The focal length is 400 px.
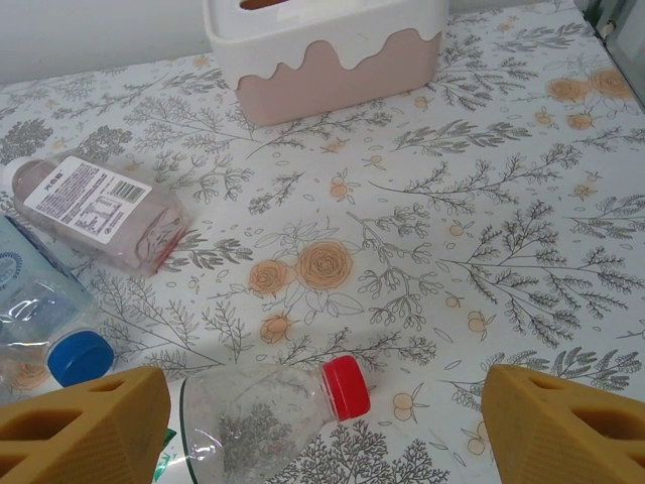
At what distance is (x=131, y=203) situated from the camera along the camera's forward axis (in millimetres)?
281

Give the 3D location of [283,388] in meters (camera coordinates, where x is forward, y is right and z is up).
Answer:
(0.240, -0.024, -0.089)

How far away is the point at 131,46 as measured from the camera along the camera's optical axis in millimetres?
473

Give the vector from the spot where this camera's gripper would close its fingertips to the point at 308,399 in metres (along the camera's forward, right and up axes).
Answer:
(0.140, -0.009, -0.059)

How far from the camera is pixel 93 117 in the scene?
40.6 centimetres

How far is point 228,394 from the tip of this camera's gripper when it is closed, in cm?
13.3

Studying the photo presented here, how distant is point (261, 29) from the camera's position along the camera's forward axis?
29.0cm

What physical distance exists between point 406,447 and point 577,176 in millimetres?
226

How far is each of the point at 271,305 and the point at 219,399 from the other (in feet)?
0.275

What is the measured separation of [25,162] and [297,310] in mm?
256

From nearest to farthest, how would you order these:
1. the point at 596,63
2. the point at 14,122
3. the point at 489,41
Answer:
the point at 596,63 < the point at 489,41 < the point at 14,122

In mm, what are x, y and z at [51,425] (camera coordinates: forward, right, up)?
(72, -50, -34)

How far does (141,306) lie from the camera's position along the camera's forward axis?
287mm

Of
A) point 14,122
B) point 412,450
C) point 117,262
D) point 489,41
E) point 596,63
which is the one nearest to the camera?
point 412,450

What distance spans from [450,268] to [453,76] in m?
0.197

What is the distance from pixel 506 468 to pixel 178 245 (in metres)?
0.276

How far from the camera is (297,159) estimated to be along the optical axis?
1.105ft

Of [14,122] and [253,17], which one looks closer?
[253,17]

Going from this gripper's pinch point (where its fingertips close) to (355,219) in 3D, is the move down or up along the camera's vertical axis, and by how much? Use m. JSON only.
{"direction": "up", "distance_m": 0.050}

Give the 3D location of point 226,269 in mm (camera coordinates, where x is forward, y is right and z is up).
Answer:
(292, -72, -21)

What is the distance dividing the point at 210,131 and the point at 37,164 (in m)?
0.141

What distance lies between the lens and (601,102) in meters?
0.322

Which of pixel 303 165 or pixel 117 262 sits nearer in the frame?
pixel 117 262

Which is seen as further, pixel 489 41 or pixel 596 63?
pixel 489 41

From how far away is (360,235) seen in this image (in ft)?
0.954

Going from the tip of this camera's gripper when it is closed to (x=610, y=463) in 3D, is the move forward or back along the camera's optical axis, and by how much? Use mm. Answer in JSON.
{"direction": "back", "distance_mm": 38}

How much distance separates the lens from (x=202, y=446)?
0.592ft
